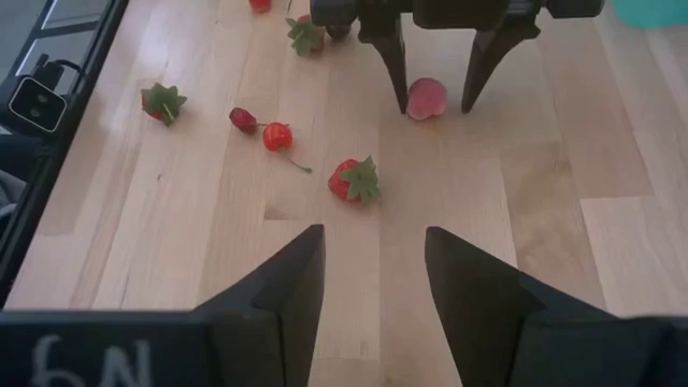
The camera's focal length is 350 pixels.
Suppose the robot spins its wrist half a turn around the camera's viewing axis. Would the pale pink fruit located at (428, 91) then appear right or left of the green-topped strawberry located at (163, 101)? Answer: left
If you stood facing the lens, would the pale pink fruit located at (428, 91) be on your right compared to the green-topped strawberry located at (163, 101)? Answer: no
